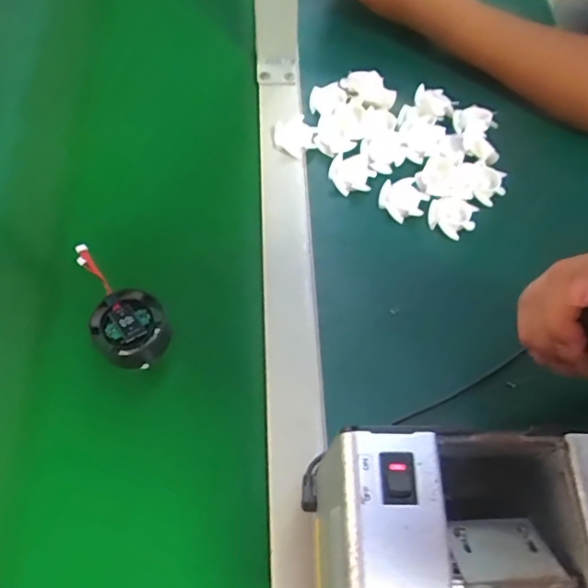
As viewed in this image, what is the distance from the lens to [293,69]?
1.762 ft

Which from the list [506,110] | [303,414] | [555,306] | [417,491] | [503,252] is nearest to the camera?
[417,491]

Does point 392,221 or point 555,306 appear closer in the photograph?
point 555,306

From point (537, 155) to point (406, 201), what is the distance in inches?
5.34

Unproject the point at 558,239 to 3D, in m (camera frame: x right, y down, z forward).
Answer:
(0.233, -0.048, 0.462)

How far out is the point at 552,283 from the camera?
28.4cm

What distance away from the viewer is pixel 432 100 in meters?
0.498

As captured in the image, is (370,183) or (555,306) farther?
(370,183)

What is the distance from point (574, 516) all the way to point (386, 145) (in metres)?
0.348

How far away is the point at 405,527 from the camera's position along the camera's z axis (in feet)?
0.694

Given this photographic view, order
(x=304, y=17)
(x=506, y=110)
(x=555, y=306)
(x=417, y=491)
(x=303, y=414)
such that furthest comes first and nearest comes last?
1. (x=304, y=17)
2. (x=506, y=110)
3. (x=303, y=414)
4. (x=555, y=306)
5. (x=417, y=491)

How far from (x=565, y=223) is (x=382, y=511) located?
1.181 feet

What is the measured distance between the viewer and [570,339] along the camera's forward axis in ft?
0.907

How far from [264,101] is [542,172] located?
27.3 centimetres

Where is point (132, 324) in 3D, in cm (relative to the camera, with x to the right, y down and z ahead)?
(-11.4, 2.2, 37.3)

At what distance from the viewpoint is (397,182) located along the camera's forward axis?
0.464 meters

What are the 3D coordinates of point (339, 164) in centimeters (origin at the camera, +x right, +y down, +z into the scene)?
(4.1, -11.6, 47.4)

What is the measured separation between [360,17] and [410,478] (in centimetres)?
53.8

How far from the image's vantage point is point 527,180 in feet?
1.568

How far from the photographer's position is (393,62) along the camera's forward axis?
580mm

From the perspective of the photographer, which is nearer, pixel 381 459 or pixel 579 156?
pixel 381 459

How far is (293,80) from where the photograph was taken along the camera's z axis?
1.752 feet

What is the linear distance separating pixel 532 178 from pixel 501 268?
0.094m
